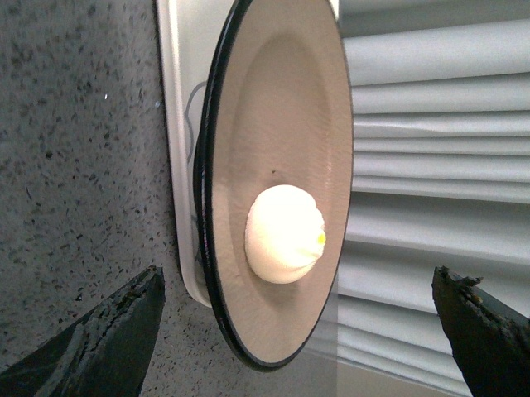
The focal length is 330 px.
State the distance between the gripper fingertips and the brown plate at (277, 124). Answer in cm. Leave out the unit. 14.0
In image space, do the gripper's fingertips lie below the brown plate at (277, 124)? yes
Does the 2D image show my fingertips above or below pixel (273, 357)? above
